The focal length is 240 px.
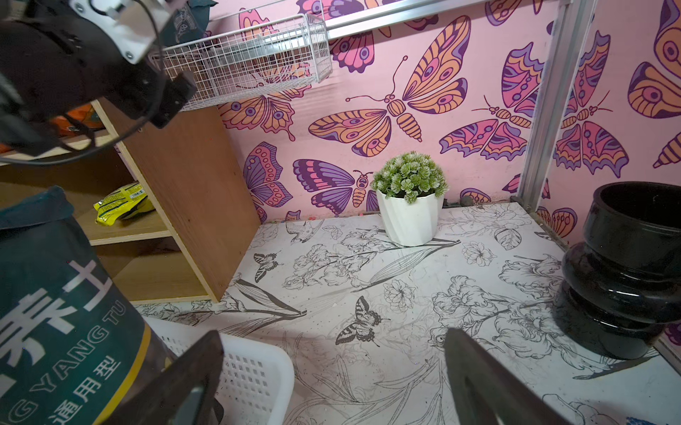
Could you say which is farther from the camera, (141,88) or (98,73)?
(141,88)

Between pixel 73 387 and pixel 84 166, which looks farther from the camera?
pixel 84 166

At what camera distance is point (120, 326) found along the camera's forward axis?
0.18m

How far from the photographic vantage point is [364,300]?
1.394ft

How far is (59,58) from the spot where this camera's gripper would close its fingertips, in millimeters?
253

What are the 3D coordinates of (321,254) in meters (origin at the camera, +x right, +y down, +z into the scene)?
(-0.030, 0.097, 0.547)

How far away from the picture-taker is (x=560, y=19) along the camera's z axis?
433 mm

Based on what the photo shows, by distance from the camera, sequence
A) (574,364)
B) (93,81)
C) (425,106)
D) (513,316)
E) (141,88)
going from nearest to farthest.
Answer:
(93,81), (141,88), (574,364), (513,316), (425,106)

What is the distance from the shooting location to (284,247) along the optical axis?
591 mm

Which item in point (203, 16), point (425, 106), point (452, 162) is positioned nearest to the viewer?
point (203, 16)

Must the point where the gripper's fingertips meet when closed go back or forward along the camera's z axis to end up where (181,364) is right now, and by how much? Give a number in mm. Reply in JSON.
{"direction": "back", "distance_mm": 21}

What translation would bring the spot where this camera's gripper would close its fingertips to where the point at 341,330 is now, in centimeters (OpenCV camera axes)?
(1.1, 13.3, 29.3)

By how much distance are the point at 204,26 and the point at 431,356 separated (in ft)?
2.11

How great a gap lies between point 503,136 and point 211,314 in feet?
2.36

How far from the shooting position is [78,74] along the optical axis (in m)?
0.18

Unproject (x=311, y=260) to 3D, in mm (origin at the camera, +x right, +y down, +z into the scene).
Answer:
(-52, 107, 538)

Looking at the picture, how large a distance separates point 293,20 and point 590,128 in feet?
1.93

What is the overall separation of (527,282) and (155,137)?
0.64 m

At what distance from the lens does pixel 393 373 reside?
0.32 meters

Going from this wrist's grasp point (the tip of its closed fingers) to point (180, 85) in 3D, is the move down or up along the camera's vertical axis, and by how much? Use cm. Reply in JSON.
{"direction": "up", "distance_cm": 18.0}

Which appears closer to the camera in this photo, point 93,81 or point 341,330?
point 93,81

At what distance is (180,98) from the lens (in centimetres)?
27.4

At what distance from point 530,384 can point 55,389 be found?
442 mm

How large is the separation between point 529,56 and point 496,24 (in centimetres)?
9.1

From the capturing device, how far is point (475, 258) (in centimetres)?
45.7

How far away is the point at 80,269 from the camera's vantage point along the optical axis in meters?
0.17

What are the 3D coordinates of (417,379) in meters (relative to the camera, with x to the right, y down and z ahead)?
(0.108, 0.208, 0.313)
